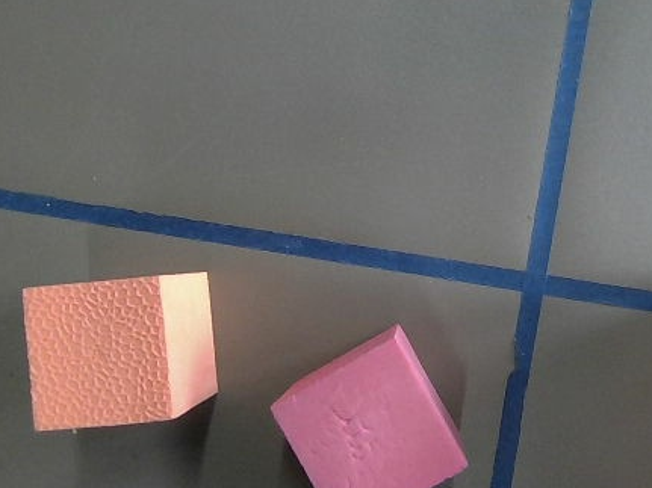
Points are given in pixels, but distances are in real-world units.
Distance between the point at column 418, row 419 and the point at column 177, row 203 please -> 0.162 meters
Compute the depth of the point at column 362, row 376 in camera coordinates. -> 0.284 meters
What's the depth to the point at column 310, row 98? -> 0.347 meters
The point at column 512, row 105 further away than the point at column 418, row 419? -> yes
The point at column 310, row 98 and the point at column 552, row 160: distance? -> 0.122 meters
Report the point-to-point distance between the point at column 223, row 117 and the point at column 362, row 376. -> 0.151 meters
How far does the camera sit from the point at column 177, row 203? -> 0.356 meters
